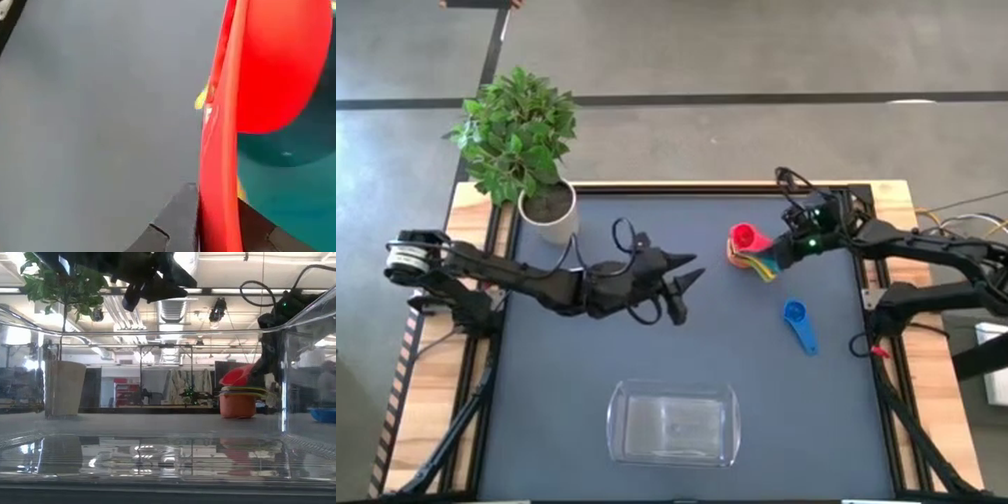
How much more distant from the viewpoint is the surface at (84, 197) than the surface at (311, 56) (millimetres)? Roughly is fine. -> 230 mm.
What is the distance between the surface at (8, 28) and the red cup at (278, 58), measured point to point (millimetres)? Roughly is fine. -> 631 mm.
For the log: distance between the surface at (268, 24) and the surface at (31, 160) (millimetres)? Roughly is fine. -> 396 mm.
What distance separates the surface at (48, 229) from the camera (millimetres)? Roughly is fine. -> 362 mm.
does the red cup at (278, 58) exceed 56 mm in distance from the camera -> Yes.
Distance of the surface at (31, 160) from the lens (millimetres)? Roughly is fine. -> 430 mm.
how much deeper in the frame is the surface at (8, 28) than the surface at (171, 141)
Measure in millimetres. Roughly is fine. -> 349 mm.
